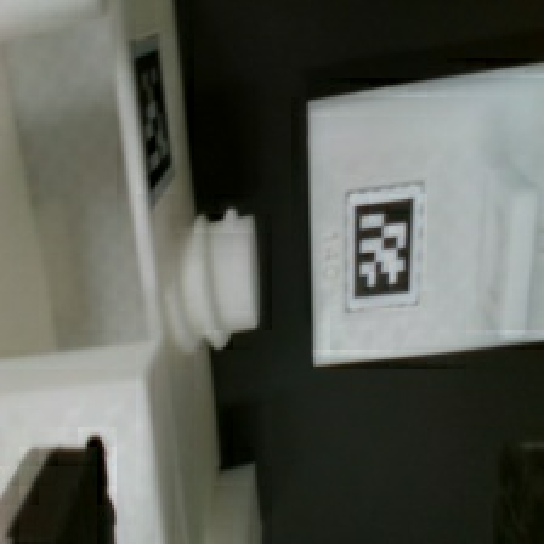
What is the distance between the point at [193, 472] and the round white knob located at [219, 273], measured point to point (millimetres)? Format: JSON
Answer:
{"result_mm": 45}
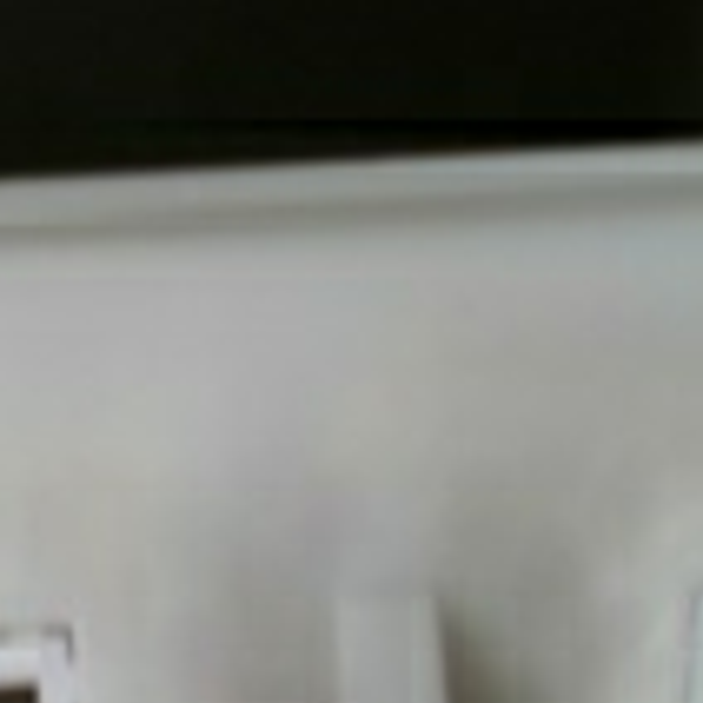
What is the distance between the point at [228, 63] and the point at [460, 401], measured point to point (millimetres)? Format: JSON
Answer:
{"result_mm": 45}
